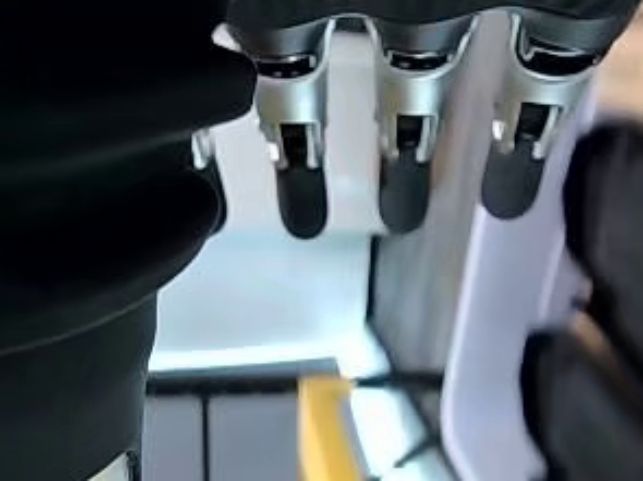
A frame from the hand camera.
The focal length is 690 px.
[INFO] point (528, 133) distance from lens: 15 centimeters.
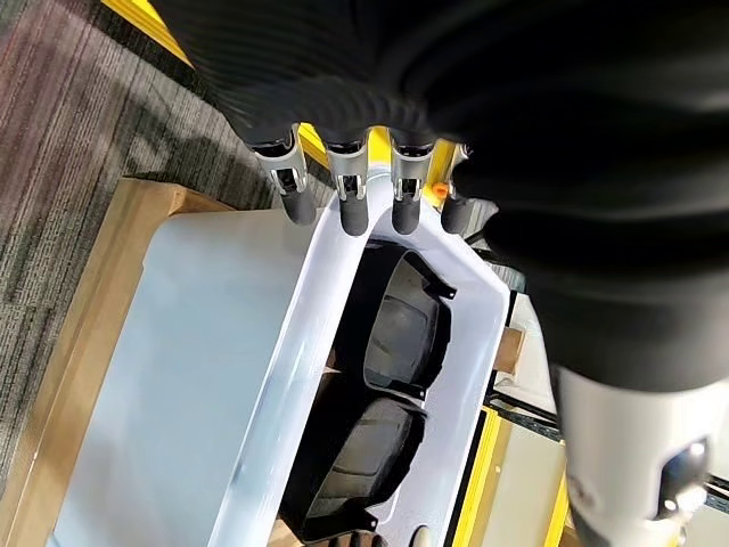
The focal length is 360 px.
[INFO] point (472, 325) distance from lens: 51 centimeters.
